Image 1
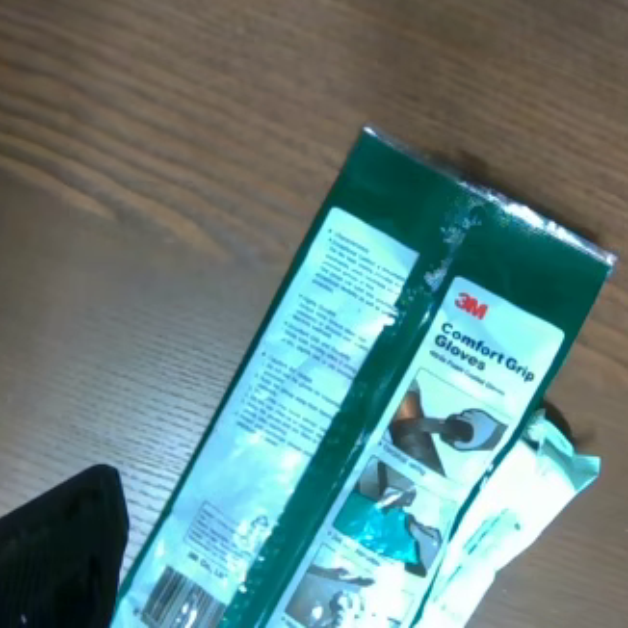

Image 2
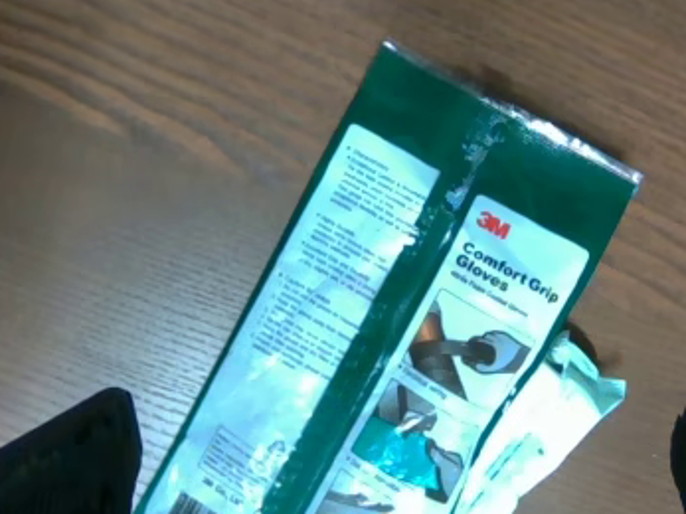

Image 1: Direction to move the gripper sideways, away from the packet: left.
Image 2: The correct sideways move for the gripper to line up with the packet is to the right.
